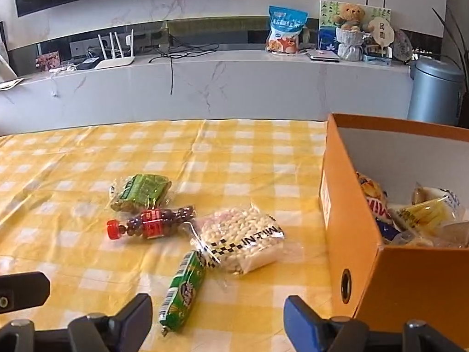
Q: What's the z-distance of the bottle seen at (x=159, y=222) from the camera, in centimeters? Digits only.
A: 34.8
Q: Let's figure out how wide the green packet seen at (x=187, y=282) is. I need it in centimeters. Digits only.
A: 2.4
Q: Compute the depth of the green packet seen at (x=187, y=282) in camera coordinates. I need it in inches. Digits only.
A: 11.3
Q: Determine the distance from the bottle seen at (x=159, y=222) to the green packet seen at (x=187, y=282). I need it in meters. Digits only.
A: 0.086
